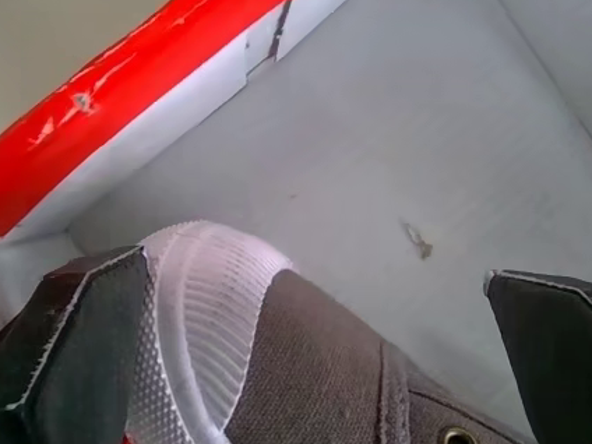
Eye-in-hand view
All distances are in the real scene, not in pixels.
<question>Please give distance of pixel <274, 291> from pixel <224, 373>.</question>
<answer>Approx. 0.9 inches</answer>
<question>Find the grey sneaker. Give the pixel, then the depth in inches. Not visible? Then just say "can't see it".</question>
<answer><316, 397>, 3.8 inches</answer>
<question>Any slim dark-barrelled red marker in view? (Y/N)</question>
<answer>N</answer>
